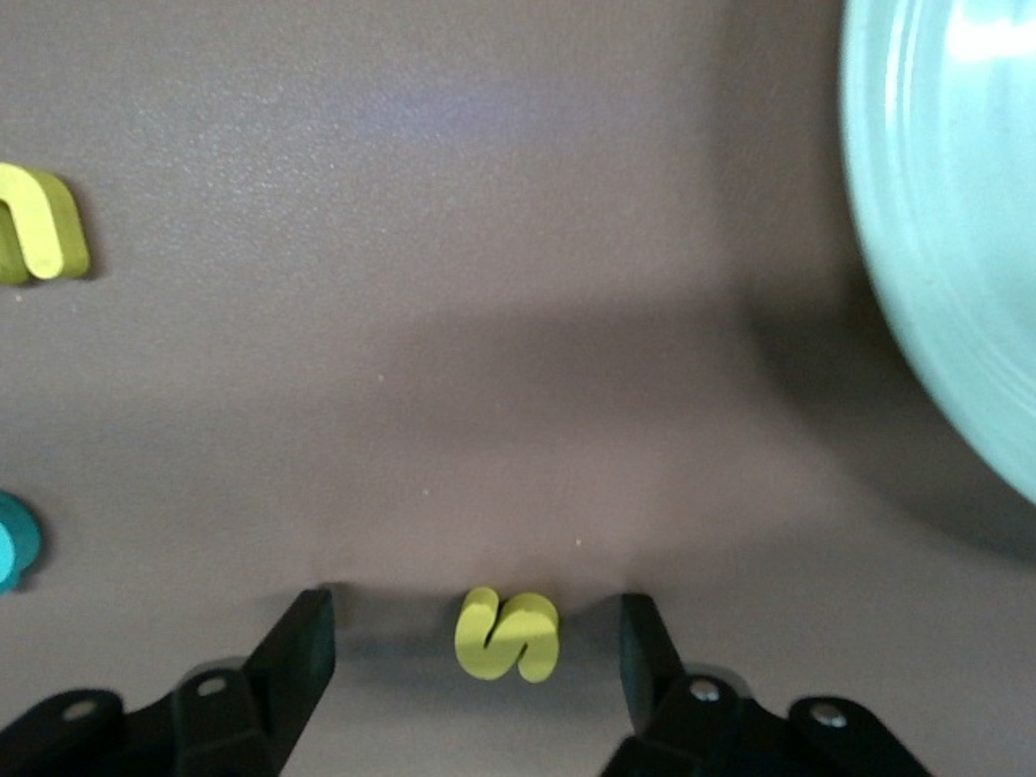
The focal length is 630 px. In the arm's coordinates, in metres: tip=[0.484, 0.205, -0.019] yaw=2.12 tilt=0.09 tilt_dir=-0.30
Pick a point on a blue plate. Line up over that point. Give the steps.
Blue plate: pixel (936, 72)
Going straight down, the gripper lands at: (480, 619)
Error right in the image ≈ 0.090 m
Error up in the image ≈ 0.123 m
Image right, in the arm's axes = (cos(yaw), sin(yaw)) = (cos(2.12), sin(2.12)) = (-0.522, 0.853)
Image up, in the arm's axes = (-sin(yaw), cos(yaw)) = (-0.853, -0.522)
Move = error right × image right + error up × image up = 0.090 × (-0.522, 0.853) + 0.123 × (-0.853, -0.522) = (-0.152, 0.013) m
New position = tip + move = (0.484, 0.205) + (-0.152, 0.013) = (0.332, 0.218) m
Length of the move = √((-0.152)² + 0.013²) = 0.153 m
Lined up before moving (within 0.02 m)? 0.153 ≥ 0.02, so no
